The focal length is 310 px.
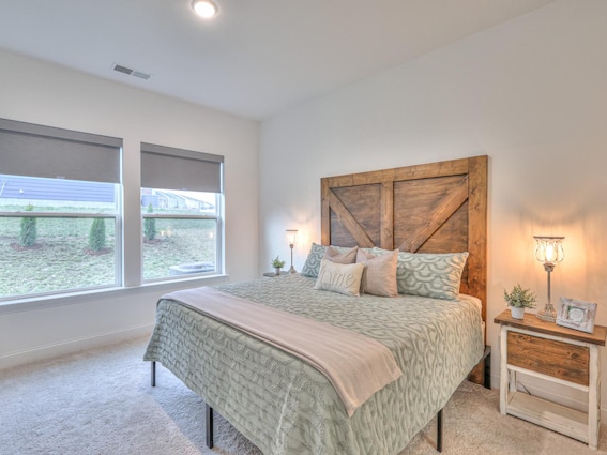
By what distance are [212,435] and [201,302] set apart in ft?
2.63

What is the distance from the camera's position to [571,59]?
2209 millimetres

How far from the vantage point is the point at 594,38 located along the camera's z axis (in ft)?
6.98

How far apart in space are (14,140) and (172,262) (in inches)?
77.2

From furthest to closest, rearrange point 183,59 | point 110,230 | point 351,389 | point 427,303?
point 110,230 → point 183,59 → point 427,303 → point 351,389

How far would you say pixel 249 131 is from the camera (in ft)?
14.8

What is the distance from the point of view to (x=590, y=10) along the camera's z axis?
214 cm

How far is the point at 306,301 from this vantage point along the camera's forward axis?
2295 mm

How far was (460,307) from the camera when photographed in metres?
2.21

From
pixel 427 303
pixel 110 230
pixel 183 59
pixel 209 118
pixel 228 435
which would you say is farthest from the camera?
pixel 209 118

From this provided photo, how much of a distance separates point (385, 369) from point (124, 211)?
10.4ft

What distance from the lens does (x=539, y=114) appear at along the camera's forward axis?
234 cm

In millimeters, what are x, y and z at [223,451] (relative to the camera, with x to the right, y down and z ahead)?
(-464, 1287, 1747)

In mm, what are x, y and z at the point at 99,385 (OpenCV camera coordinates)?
(-1644, 1272, 2389)

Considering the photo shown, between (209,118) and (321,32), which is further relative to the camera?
(209,118)

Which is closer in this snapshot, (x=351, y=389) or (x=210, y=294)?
(x=351, y=389)

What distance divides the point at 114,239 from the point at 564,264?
4.13 m

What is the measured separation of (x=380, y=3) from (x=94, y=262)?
359 centimetres

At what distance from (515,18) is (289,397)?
3041 mm

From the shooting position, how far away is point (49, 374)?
254cm

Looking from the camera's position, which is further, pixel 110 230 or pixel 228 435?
pixel 110 230

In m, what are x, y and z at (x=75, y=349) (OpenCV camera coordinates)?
(-2.30, 1.23, 2.98)

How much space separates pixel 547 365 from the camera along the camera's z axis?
1.99 metres
